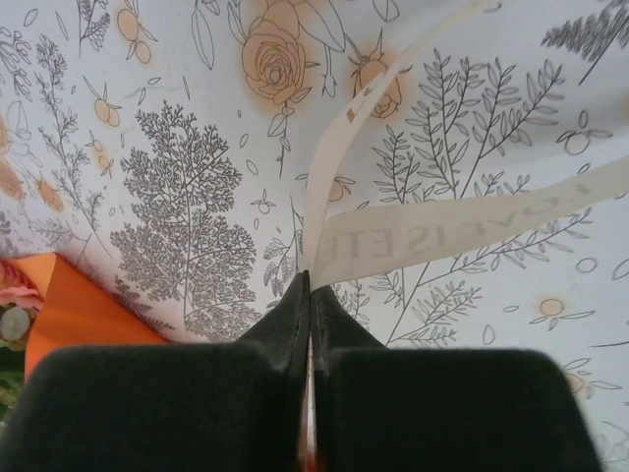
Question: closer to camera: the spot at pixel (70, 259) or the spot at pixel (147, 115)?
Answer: the spot at pixel (147, 115)

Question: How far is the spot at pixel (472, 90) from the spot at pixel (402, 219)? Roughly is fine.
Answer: ~0.05 meters

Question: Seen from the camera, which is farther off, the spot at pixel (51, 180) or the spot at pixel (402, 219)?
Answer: the spot at pixel (51, 180)

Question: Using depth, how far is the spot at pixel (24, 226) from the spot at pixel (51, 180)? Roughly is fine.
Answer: ~0.07 meters

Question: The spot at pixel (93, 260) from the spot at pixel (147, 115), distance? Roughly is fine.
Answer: ~0.13 meters

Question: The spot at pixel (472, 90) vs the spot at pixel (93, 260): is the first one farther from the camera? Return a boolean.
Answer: false

